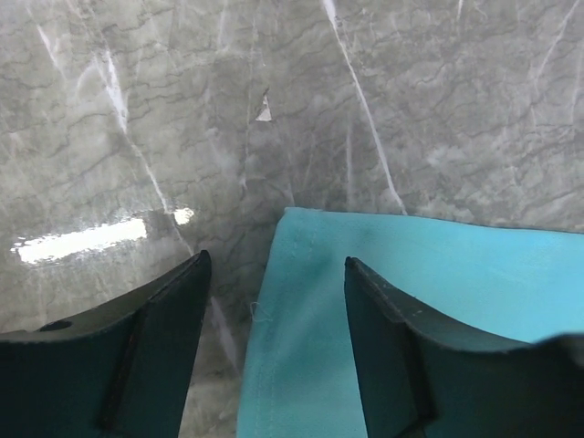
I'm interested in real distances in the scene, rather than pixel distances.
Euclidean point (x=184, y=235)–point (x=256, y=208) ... 33 mm.
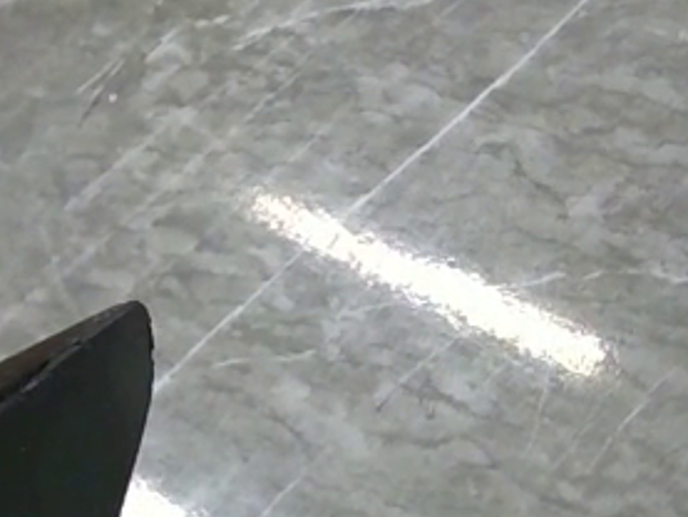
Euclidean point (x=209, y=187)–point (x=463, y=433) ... 166 mm.
